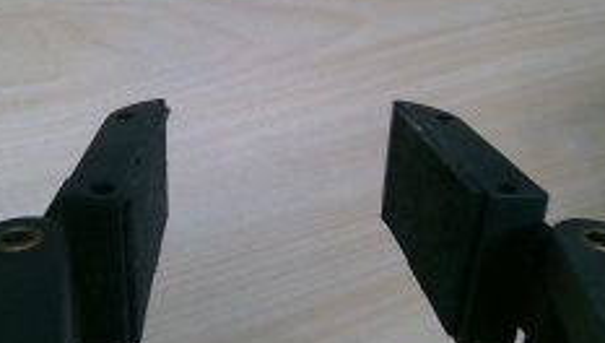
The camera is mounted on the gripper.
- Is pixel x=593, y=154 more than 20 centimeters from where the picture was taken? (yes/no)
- Yes
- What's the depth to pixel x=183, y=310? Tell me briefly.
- 15.8 centimeters, roughly.
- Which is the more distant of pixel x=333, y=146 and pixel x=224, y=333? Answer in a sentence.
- It would be pixel x=333, y=146.
